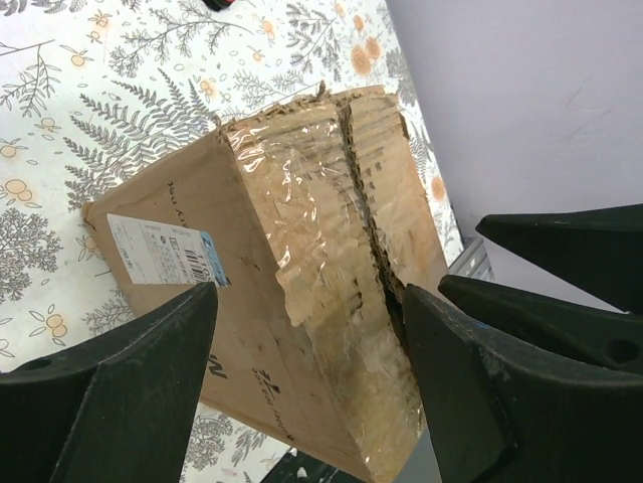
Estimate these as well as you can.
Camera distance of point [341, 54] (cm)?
50.7 cm.
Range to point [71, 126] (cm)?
29.1 cm.
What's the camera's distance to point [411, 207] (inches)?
7.8 in.
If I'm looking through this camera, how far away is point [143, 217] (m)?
0.212 m.
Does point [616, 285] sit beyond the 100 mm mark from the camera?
Yep.
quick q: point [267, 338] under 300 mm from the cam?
Yep.
